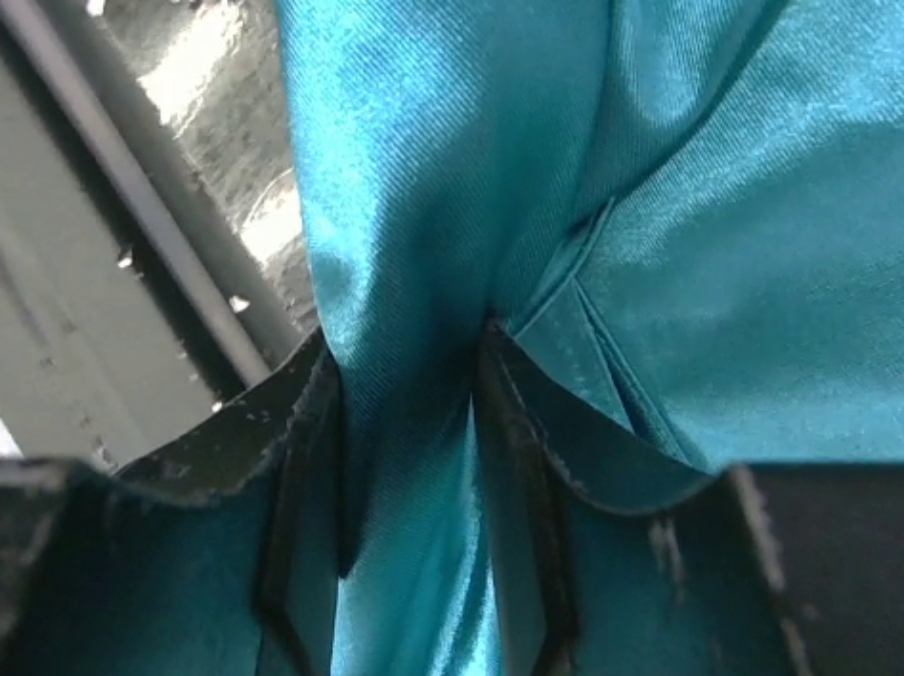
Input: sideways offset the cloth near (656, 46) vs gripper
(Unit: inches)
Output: right 1.5 inches
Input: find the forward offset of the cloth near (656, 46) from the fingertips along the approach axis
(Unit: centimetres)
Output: 1.6 centimetres
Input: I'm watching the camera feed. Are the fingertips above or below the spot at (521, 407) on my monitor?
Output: above
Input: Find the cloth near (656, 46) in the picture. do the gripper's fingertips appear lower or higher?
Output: lower
